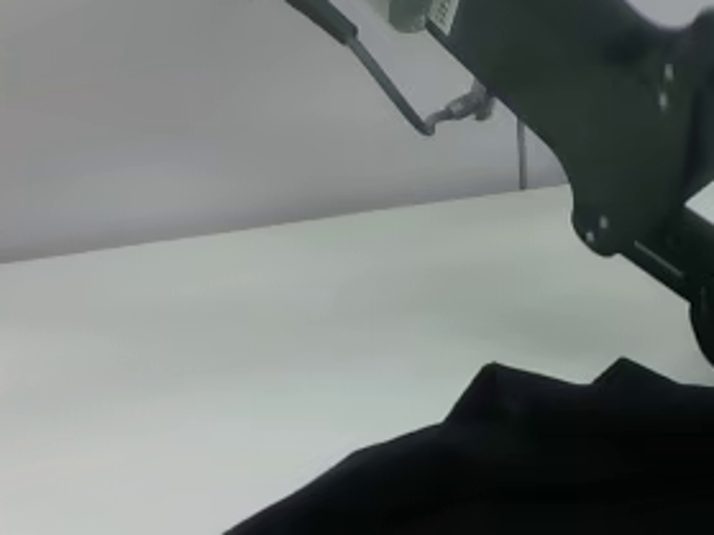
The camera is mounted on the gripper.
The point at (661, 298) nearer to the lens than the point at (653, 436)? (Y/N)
N.
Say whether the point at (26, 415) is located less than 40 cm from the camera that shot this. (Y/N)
N.
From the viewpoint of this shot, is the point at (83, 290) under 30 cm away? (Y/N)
N.
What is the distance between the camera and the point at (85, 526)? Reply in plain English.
Depth: 51.5 cm.
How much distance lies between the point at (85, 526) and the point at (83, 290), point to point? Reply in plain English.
Close to 21.8 cm.
